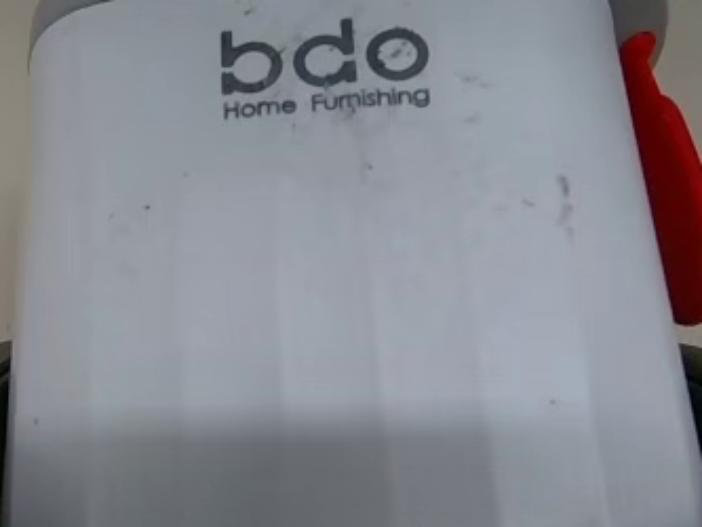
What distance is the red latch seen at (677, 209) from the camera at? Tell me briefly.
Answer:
The camera sees the red latch seen at (677, 209) at a depth of 93 millimeters.
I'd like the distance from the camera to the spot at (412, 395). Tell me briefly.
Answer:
Looking through the camera, the spot at (412, 395) is about 66 millimeters away.
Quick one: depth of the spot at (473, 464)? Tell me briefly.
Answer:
The spot at (473, 464) sits 65 millimeters from the camera.
